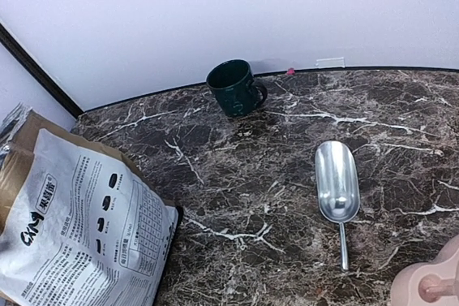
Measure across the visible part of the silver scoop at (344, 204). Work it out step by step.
Real span ~ 5.5 cm
Edge pixels: (319, 207), (359, 203)
Span in the image = sqrt((359 - 319)**2 + (207 - 203)**2) = 40 px
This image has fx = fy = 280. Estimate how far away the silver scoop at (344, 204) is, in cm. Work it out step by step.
Distance from the camera = focal length * real span / span in the image = 280 * 5.5 / 40 = 38.5 cm
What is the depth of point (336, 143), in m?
0.378
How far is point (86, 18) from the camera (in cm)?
50.4
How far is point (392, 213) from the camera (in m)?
0.368
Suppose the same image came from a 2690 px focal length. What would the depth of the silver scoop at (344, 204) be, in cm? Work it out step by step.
Distance from the camera = focal length * real span / span in the image = 2690 * 5.5 / 40 = 369.9 cm
